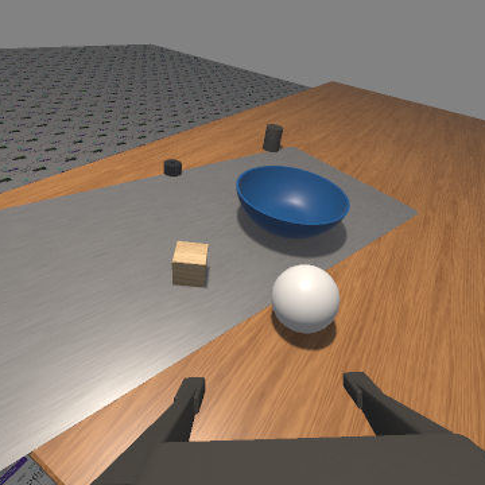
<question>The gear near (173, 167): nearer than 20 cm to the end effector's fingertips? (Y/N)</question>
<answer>N</answer>
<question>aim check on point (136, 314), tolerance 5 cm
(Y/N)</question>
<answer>N</answer>
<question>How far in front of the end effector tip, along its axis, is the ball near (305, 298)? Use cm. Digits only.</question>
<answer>8</answer>
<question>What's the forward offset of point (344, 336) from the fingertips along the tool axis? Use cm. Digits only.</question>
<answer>12</answer>
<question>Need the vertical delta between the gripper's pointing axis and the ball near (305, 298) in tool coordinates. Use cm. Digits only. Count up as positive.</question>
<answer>3</answer>
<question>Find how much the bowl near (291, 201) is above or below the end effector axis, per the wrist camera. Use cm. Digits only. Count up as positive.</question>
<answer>13</answer>
